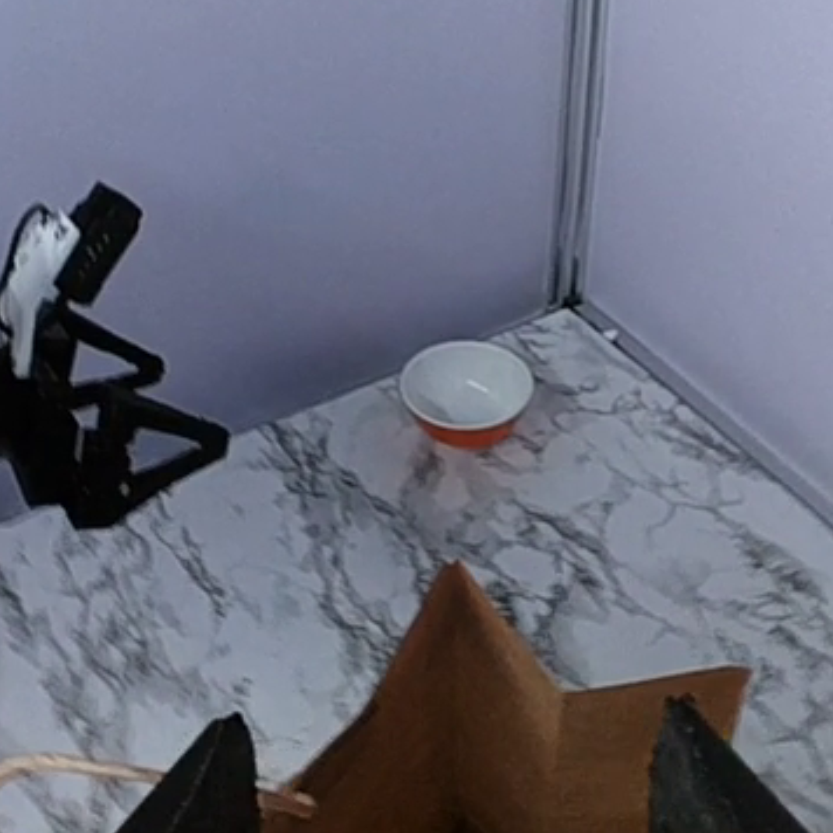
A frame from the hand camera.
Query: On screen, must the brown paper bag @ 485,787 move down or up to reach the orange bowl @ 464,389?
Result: up
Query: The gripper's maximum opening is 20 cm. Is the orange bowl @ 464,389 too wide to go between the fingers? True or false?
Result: false
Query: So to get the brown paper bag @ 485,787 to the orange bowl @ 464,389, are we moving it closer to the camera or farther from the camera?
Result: farther
